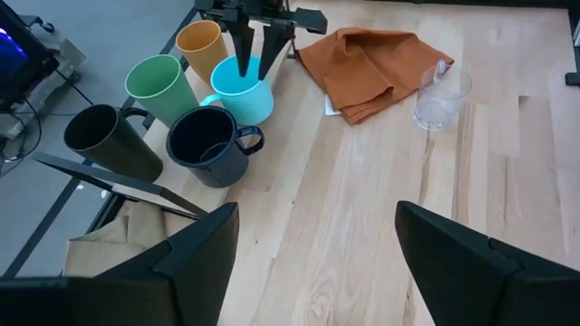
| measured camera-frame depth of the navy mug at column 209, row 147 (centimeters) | 48.0 |
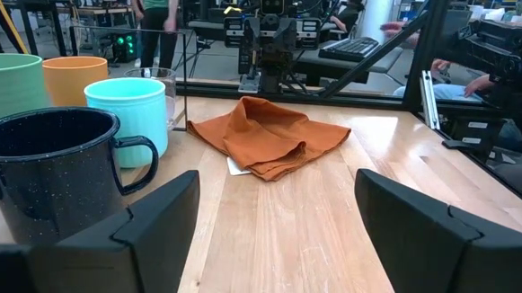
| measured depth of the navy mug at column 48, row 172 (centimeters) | 19.5 |
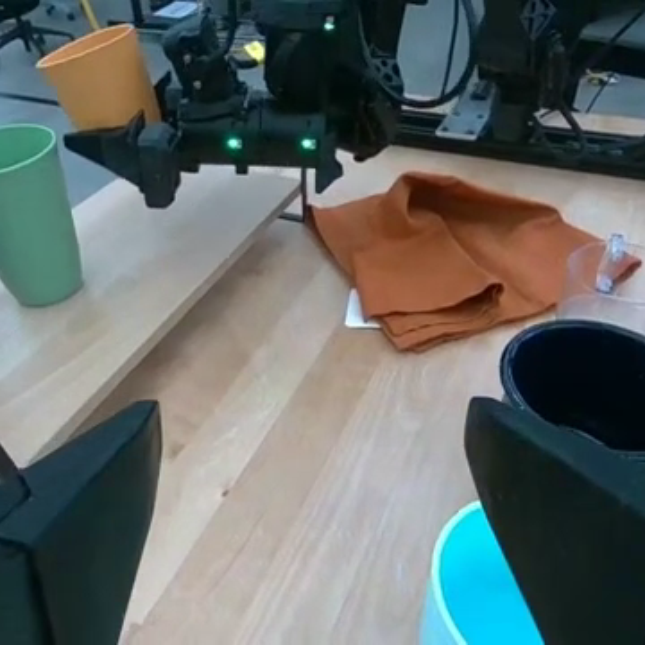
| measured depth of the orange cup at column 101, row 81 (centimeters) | 43.1 |
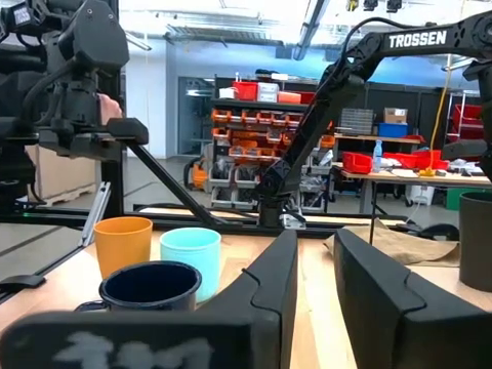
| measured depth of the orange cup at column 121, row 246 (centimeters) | 44.5 |
